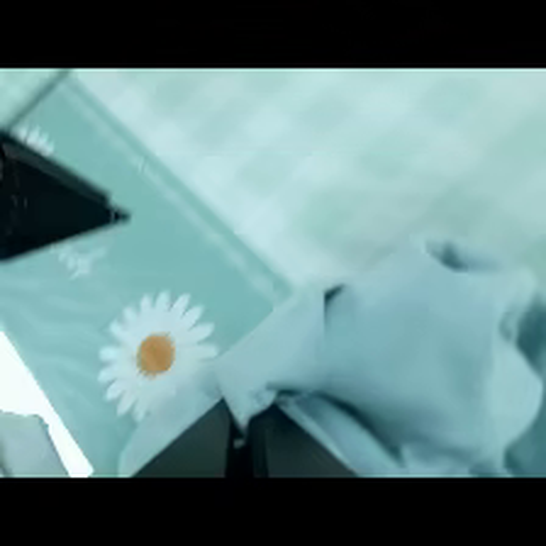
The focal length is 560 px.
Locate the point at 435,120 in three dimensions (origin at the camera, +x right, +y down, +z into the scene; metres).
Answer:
(0.158, -0.146, 0.446)

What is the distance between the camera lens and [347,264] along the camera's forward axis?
443mm

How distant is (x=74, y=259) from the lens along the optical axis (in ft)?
1.880

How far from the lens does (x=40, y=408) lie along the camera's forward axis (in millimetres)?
541

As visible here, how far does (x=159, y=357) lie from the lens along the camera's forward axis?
0.497m

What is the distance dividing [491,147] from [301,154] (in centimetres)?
15.2

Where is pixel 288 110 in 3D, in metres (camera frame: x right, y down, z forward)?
(0.047, -0.175, 0.509)

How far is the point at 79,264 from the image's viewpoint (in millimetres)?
568

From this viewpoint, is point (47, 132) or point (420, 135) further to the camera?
point (47, 132)

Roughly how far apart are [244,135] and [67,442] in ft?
1.082

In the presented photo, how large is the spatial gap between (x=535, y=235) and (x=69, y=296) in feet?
1.363

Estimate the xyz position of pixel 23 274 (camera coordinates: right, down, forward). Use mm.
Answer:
(-229, -31, 598)

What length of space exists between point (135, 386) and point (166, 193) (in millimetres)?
188

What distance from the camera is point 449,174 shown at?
0.428m

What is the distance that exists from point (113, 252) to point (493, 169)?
34.5 cm

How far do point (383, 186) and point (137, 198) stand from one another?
24.3cm

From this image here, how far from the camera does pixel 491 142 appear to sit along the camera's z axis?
0.421 meters

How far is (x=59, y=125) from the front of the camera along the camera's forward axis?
63.9 centimetres

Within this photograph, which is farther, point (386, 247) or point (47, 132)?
point (47, 132)

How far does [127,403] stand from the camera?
19.66 inches
